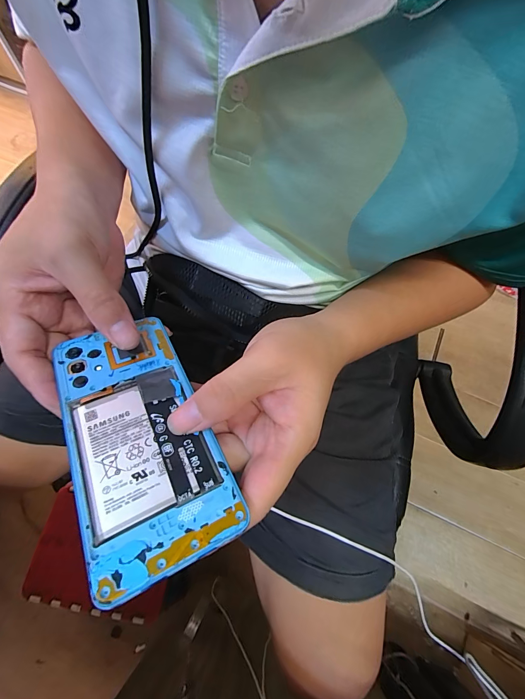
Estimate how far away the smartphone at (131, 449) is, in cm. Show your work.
Opposite edges: (86, 335), (155, 585)
Physical size across the line of sight ~ 14.7 cm
Size in pixels = sqrt((155 - 86)**2 + (585 - 335)**2) = 259 px
Focal length ~ 320 px
Depth = focal length * physical size / size in pixels = 320 * 14.7 / 259 = 18.2 cm
